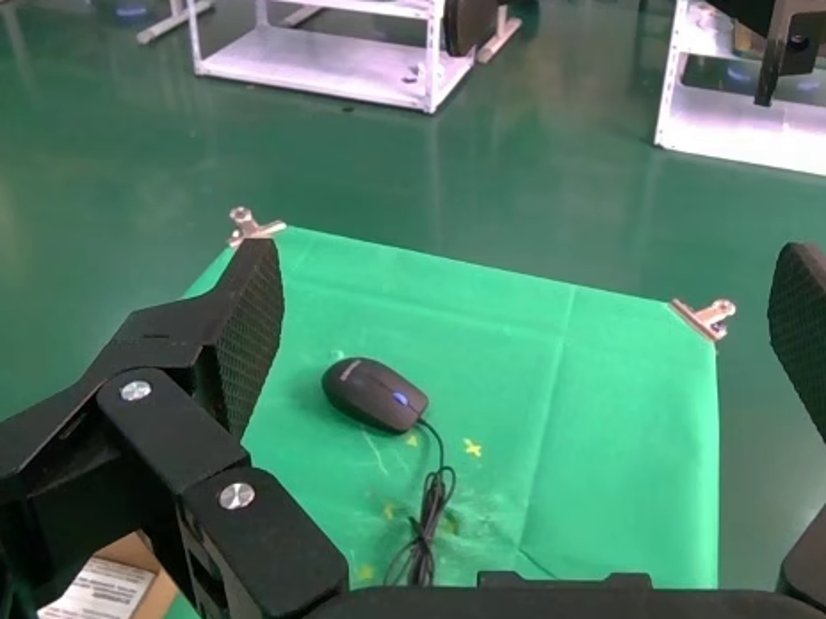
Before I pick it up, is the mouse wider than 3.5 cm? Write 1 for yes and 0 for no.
1

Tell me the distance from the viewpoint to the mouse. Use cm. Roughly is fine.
Its depth is about 71 cm.

